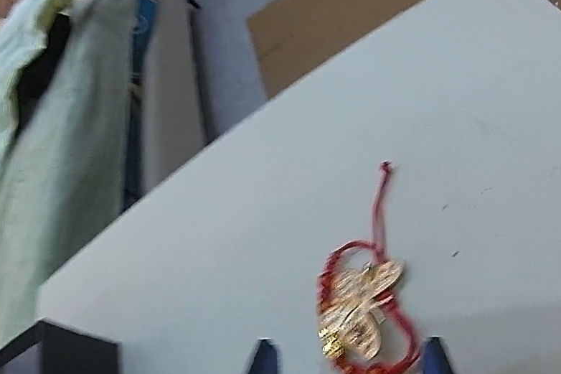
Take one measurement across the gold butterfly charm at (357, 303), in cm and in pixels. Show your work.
Actual size ≈ 3.7 cm
Endpoints: (344, 351), (369, 265)
Size in the image = sqrt((369 - 344)^2 + (351 - 265)^2) = 90 px
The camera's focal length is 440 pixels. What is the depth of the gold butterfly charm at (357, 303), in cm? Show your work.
Distance = focal length * actual size / size in the image = 440 * 3.7 / 90 = 18.1 cm
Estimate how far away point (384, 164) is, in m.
0.203
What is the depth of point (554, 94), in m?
0.173
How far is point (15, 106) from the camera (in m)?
0.566
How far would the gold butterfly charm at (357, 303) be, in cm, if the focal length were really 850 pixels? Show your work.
Distance = focal length * actual size / size in the image = 850 * 3.7 / 90 = 34.9 cm
